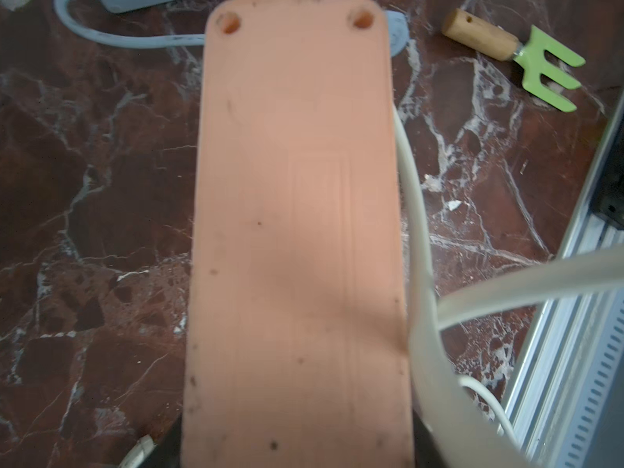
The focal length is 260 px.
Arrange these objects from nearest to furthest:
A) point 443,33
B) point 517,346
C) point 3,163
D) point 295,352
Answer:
point 295,352
point 3,163
point 443,33
point 517,346

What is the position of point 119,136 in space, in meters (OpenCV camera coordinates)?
(-0.177, -0.084, 0.231)

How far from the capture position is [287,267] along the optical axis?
0.210ft

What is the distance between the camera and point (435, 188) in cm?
29.7

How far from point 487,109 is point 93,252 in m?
0.432

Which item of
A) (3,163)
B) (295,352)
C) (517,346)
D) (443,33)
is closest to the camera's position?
(295,352)

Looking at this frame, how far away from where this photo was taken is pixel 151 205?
237 mm

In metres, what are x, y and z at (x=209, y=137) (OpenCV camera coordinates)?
(-0.028, -0.024, 0.069)

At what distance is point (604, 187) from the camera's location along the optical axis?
33.5 cm

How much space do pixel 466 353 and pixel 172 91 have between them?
403mm

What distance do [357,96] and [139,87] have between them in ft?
0.831

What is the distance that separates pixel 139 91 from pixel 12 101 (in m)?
0.103

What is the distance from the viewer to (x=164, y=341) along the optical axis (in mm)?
241

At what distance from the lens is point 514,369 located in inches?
12.63

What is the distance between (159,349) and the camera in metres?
0.240

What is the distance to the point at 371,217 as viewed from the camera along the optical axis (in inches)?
2.62

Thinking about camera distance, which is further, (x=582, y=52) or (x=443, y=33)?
(x=582, y=52)

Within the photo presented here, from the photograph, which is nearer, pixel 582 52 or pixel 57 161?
pixel 57 161

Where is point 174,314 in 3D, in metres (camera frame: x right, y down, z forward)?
(-0.131, 0.071, 0.242)

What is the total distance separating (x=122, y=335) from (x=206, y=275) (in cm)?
23.8

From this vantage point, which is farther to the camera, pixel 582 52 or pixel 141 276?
pixel 582 52

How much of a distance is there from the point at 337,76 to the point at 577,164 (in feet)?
1.353

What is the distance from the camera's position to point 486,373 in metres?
0.313
